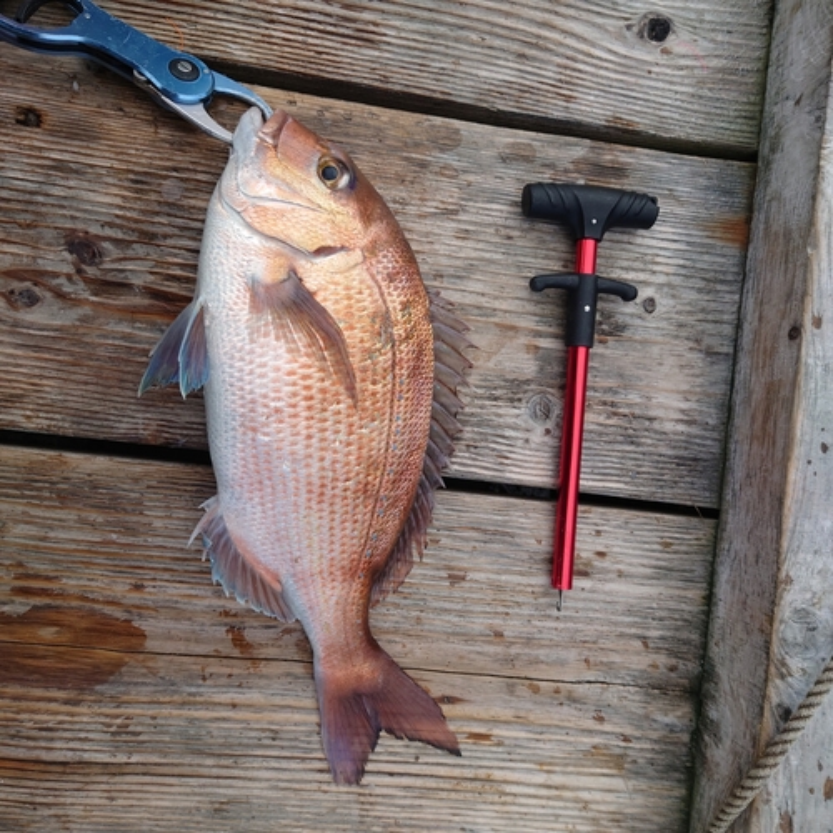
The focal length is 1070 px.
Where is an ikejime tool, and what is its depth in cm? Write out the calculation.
Pixel: (582, 324)
Opposite edges: (558, 607), (592, 187)
Size in the image = √((592 − 558)² + (607 − 187)²) = 421 px
Actual size ≈ 21.5 cm
Distance = focal length × actual size ÷ size in the image = 1070 × 21.5 ÷ 421 = 54.6 cm
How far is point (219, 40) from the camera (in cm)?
53.1
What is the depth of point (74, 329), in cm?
52.6
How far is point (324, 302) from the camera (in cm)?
47.3
